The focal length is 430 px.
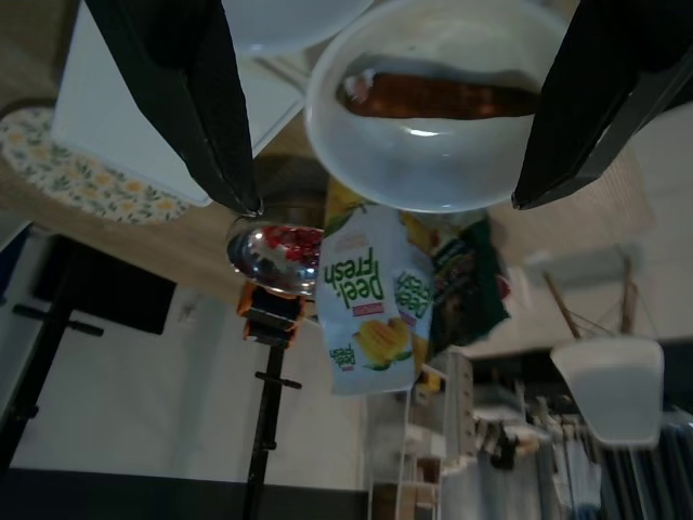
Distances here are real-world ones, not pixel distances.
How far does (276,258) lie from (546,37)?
1.177ft

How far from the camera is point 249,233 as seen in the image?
46.5cm

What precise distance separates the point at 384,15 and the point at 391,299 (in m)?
0.183

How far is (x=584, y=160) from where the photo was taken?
0.253 feet

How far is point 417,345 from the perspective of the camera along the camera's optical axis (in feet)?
1.071

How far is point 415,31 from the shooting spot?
0.242 metres

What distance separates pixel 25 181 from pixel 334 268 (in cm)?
39.9

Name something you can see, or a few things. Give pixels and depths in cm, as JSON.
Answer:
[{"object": "Peel Fresh carton", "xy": [374, 310], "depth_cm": 32.6}, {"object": "sausage bowl", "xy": [432, 153], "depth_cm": 32.2}]

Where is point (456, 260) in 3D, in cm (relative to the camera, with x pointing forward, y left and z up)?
(42.5, -10.8, 0.5)

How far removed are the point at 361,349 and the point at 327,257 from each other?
3.10 inches

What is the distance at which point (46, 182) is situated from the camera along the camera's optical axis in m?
0.475

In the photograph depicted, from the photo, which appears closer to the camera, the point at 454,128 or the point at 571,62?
the point at 571,62

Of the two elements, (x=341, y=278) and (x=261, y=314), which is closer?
(x=341, y=278)

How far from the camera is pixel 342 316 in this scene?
1.109 ft

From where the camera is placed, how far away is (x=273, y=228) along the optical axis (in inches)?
17.68

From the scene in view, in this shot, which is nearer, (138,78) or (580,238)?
(138,78)

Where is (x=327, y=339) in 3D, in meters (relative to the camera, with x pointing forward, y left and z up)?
(0.346, 0.016, -0.059)

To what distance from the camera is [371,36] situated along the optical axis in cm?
23.6
